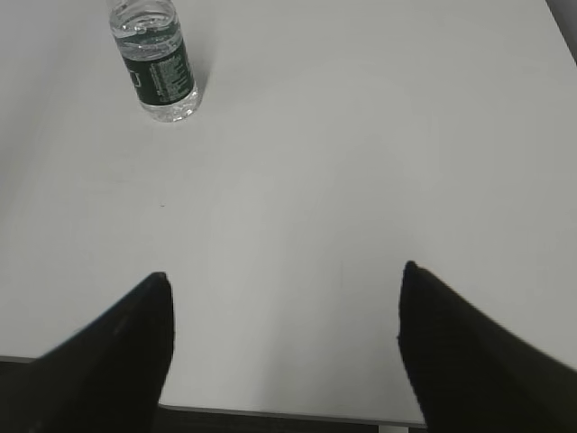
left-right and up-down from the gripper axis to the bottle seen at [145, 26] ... 0.116 m left / 0.050 m up.
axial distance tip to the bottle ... 0.319 m.
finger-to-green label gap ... 0.354 m.
